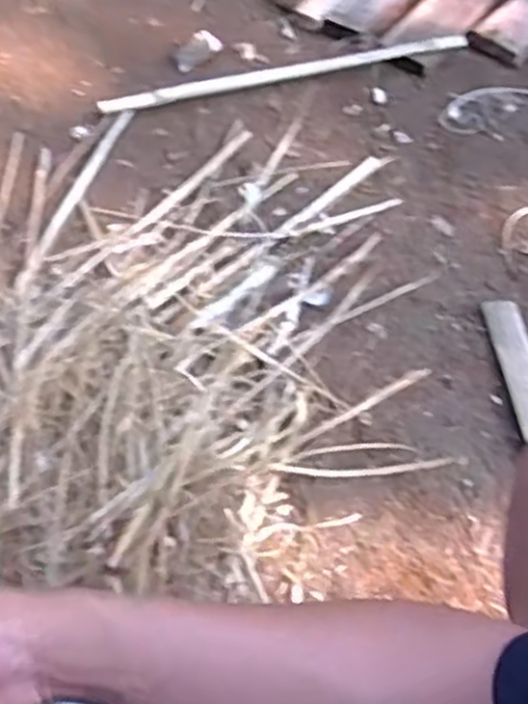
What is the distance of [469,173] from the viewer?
3.849 ft

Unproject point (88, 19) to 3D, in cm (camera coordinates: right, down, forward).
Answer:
(-32.1, -60.9, 139.4)

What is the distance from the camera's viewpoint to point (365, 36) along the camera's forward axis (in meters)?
1.344

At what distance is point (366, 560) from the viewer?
81.7 cm

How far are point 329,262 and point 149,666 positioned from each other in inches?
29.63

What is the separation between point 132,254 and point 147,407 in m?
0.297

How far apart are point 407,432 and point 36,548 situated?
42.5 centimetres

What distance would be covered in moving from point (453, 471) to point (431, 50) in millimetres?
800

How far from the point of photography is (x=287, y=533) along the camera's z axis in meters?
0.828

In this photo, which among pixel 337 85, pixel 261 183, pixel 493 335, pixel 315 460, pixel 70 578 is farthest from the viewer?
pixel 337 85

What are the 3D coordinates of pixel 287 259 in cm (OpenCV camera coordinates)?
(3.4, -12.9, 105.6)

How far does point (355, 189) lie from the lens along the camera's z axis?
114.0 centimetres

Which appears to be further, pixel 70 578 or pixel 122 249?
pixel 122 249

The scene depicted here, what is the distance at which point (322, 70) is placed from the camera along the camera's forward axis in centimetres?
130.2

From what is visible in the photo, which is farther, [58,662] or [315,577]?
[315,577]

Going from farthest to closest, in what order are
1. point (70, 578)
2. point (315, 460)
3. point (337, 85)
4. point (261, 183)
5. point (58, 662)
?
point (337, 85) > point (261, 183) > point (315, 460) > point (70, 578) > point (58, 662)

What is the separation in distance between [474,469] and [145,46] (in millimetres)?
956

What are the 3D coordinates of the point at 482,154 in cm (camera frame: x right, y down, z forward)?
(35.0, -31.6, 119.3)

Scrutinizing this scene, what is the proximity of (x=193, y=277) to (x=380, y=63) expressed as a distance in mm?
588

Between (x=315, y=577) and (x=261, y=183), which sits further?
(x=261, y=183)

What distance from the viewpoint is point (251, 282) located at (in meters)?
1.025

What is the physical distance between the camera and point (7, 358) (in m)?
0.899

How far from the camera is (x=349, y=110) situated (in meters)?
1.253
